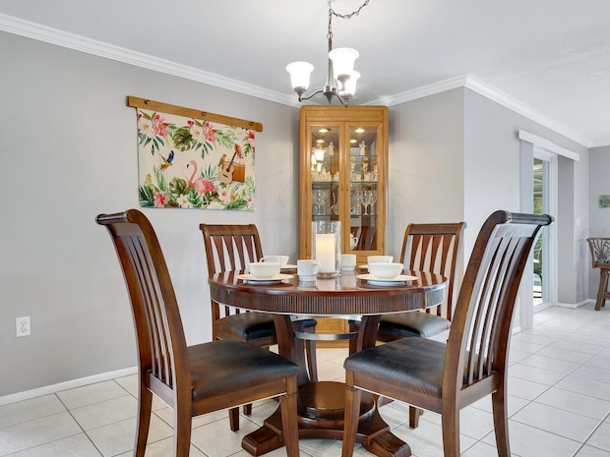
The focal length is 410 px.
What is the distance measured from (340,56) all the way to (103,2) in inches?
52.5

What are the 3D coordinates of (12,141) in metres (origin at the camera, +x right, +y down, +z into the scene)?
(-1.70, -0.51, 2.38)

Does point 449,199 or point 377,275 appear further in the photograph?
point 449,199

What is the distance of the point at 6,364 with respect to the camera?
92.3 inches

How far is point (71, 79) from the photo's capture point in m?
2.60

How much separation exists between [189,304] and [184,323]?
15 cm

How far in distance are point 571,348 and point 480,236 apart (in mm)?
3008

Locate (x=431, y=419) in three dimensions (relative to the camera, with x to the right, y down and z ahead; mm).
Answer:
(664, 1002, 2135)

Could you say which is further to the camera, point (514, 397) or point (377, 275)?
point (514, 397)

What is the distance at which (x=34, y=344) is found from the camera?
8.01 ft

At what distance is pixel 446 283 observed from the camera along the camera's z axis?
1673 millimetres

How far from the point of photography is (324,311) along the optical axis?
139 centimetres

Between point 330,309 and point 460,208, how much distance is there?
91.4 inches

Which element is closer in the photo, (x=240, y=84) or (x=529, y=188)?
(x=240, y=84)

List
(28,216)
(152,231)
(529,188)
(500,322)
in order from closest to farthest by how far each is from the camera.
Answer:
(152,231) → (500,322) → (28,216) → (529,188)

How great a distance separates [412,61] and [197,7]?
159 centimetres

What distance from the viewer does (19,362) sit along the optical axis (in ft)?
7.83

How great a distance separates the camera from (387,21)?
2.42m

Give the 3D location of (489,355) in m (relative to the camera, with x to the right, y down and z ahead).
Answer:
(0.68, 0.47, 1.50)

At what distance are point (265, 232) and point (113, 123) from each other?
4.80 feet

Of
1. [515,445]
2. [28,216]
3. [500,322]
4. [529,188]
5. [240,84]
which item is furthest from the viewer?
[529,188]

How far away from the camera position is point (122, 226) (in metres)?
1.35

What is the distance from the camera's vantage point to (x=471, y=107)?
343 centimetres
